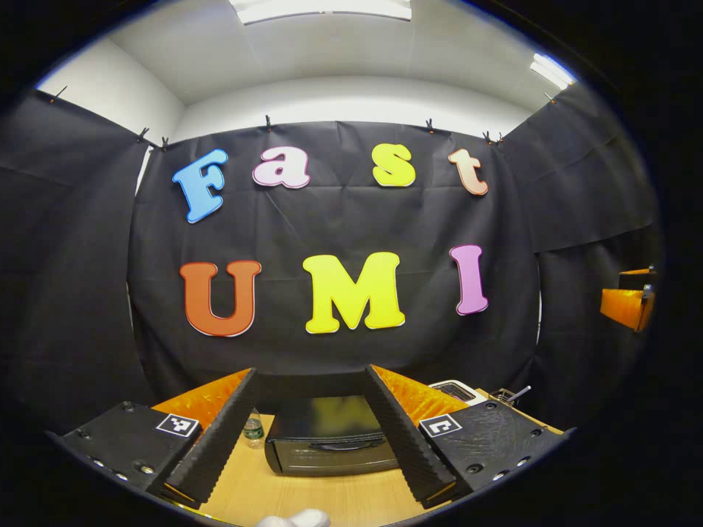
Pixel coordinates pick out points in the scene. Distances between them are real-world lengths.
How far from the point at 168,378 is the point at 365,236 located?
0.915 metres

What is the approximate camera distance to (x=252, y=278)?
67.9 centimetres

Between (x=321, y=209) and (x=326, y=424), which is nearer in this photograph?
(x=326, y=424)

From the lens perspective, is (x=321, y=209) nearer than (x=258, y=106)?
Yes

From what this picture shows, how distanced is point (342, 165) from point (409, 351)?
788 millimetres

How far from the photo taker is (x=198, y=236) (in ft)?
2.229

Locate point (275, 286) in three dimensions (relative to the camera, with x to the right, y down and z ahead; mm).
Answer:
(-232, 81, 688)

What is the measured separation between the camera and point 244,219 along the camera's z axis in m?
0.727

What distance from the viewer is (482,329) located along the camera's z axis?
0.742m

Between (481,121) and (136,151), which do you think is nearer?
(136,151)

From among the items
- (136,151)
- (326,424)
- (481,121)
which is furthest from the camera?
(481,121)

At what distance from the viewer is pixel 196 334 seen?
23.20 inches

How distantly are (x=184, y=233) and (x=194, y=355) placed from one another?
48.8 cm

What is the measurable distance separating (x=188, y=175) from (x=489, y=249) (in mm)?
1231

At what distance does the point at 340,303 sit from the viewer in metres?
0.705

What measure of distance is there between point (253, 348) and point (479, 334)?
781mm

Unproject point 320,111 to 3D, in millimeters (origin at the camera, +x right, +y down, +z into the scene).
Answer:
(-123, -900, 969)

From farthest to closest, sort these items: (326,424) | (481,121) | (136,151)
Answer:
(481,121) > (136,151) > (326,424)

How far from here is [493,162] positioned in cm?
84.3

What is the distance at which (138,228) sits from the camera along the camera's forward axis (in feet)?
1.893

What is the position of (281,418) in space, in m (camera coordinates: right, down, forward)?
(-0.123, 0.349, 0.350)

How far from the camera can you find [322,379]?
620mm

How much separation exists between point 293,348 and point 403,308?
0.372m
